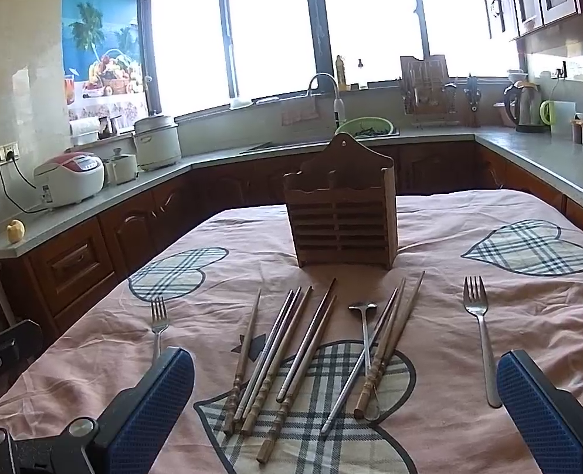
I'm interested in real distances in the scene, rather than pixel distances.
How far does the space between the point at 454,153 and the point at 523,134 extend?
1.153 ft

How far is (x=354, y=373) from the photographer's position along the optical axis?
0.305 m

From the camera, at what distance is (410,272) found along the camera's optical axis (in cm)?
45.9

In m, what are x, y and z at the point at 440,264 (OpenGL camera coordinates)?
(0.202, -0.038, -0.462)

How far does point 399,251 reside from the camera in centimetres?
53.1

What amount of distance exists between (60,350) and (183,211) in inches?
58.31

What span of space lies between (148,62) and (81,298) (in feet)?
6.516

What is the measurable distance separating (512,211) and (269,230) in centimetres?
48.1

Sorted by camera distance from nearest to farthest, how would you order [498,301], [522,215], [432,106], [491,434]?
[491,434]
[498,301]
[522,215]
[432,106]

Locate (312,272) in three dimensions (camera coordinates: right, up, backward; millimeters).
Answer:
(30, -51, -512)

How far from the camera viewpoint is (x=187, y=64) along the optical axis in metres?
2.419

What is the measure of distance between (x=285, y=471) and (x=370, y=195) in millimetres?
344

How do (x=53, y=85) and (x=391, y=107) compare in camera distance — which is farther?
(x=391, y=107)

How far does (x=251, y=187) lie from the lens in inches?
73.70

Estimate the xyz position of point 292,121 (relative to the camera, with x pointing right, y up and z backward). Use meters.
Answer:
(-0.007, 0.758, -2.296)

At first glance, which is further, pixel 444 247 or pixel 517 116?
pixel 517 116

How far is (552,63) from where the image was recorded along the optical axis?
1524 mm

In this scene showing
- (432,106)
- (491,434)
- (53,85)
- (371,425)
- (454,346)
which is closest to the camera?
(491,434)

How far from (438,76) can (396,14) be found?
593mm

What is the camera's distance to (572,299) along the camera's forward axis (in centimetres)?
30.5

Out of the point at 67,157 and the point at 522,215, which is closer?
the point at 522,215

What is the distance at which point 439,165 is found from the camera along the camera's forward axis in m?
1.596

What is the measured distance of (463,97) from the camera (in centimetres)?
188.2
